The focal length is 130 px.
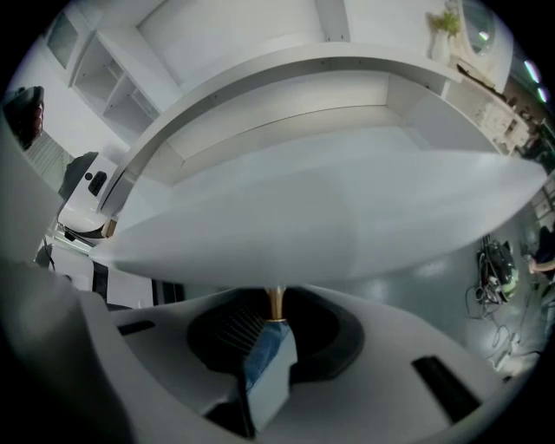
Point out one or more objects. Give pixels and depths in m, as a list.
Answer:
- small brass knob [275,302]: 0.096 m

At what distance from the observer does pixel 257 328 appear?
0.087 meters

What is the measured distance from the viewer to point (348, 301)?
67 millimetres

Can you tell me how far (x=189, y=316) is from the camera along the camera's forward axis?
0.151 feet

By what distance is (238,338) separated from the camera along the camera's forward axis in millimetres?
64

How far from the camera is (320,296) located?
7.7 cm

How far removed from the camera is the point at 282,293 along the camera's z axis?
0.319 feet
